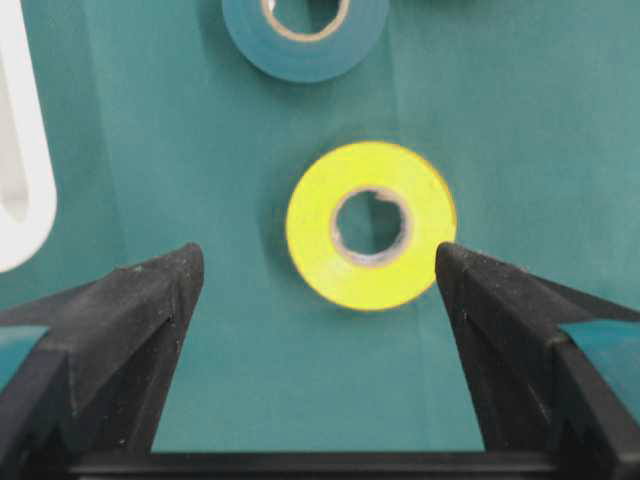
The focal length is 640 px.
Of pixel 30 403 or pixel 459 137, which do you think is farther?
pixel 459 137

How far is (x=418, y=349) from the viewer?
1.000 ft

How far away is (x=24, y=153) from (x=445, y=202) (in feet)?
0.574

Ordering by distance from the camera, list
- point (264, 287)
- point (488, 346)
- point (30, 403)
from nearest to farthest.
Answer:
point (30, 403) < point (488, 346) < point (264, 287)

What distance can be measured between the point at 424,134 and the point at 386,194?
0.121 ft

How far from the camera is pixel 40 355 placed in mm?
92

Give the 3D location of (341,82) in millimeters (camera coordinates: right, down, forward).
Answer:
(14, -69, 289)

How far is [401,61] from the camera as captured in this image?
11.34 inches

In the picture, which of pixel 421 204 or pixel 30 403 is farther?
pixel 421 204

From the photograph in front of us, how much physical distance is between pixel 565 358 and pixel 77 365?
0.072 m

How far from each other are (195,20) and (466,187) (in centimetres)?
14.5

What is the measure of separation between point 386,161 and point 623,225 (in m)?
0.119

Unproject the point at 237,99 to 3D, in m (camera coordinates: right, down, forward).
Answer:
(-0.033, -0.062, 0.290)

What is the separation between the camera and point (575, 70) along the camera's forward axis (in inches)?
11.35

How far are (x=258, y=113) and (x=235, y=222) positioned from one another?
51mm

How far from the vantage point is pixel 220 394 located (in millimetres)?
308

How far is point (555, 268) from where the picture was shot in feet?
0.982

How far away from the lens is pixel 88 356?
9.6cm

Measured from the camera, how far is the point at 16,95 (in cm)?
24.7

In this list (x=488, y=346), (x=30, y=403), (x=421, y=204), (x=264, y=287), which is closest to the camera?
(x=30, y=403)

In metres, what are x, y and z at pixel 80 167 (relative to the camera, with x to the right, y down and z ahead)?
(-0.106, -0.031, 0.292)

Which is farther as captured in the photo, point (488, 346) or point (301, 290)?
point (301, 290)

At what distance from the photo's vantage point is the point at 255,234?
0.976ft
